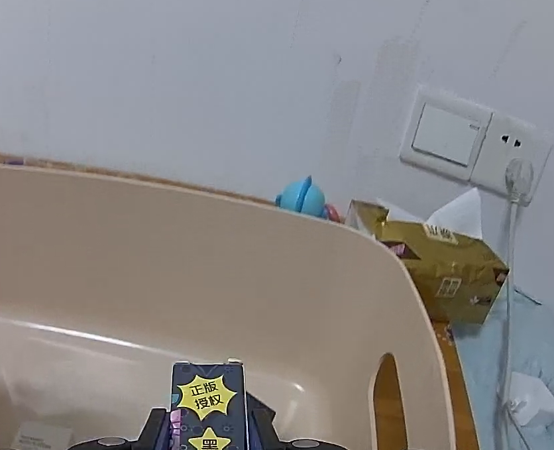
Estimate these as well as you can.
Taking depth into account, the point at (356, 41) and the crushable dark starred carton @ (207, 425) are 456 mm apart.
Taking depth into account, the point at (172, 87) and the point at (535, 280) are 503 mm apart.
Taking depth into account, the point at (552, 393) and the point at (449, 34) are 384 mm apart.
Taking depth into account, the point at (46, 425) and the point at (449, 219) are 378 mm apart.
The estimated depth of the crushable dark starred carton @ (207, 425) from the camera is 122 mm.
From where the picture was taken, the point at (356, 41) is about 492 mm away.
Comparing the point at (172, 87) and the point at (552, 393), the more distant object is the point at (172, 87).
Along the camera's viewing axis, the point at (46, 425) is 245 mm out.
